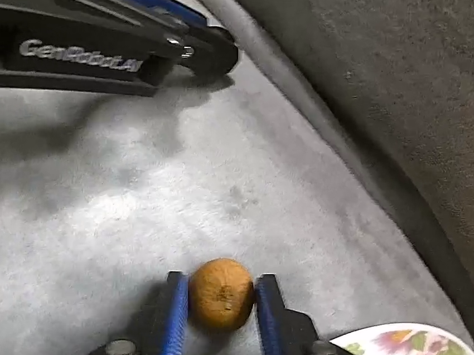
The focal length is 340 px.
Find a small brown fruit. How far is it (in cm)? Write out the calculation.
Position in the image: (222, 288)
Edge pixels: (220, 258), (223, 330)
Span in the image = √((223 - 220)² + (330 - 258)²) = 72 px
Actual span ≈ 2.6 cm
Distance from the camera = focal length × actual span / span in the image = 340 × 2.6 / 72 = 12.3 cm
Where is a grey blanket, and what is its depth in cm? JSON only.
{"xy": [467, 2], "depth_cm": 7.5}
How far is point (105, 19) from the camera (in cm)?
7.4
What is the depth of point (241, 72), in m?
0.173
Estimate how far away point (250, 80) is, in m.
0.172
